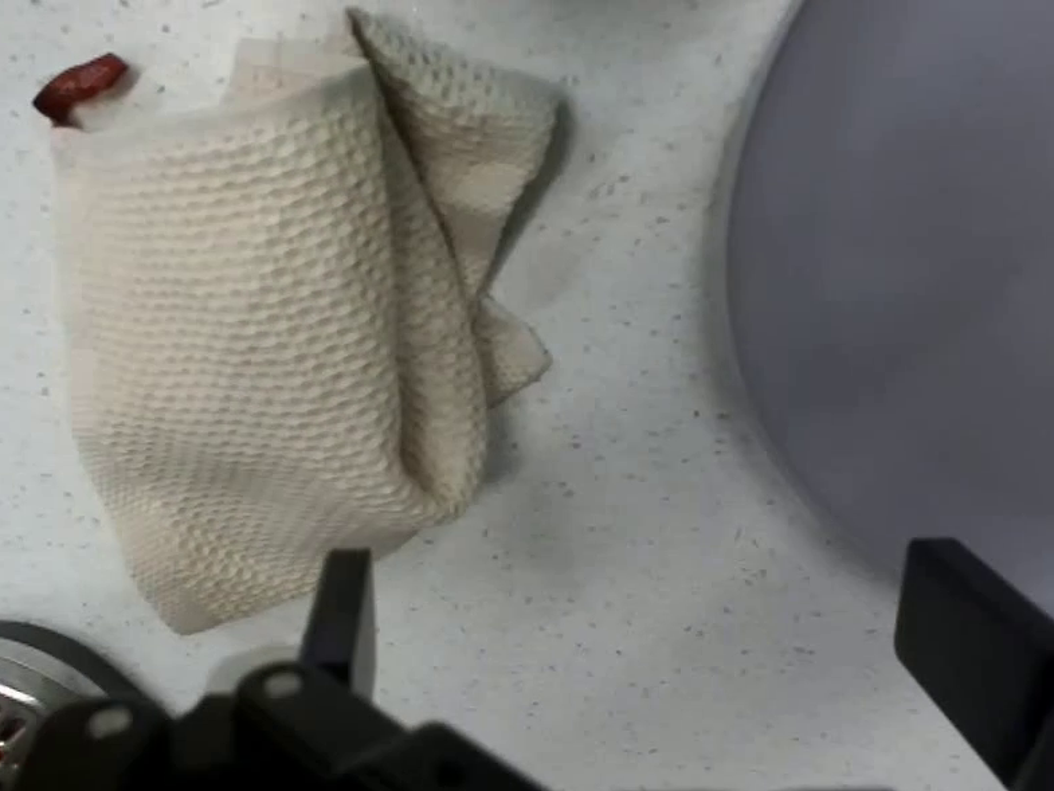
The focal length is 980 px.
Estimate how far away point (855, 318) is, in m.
0.29
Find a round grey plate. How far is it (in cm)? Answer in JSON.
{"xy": [1007, 310], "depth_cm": 28.7}
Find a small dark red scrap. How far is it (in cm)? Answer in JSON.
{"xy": [79, 87], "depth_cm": 29.1}
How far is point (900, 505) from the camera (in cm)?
31.9
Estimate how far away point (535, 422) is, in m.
0.34
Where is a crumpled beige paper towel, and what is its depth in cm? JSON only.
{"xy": [270, 321], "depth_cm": 25.6}
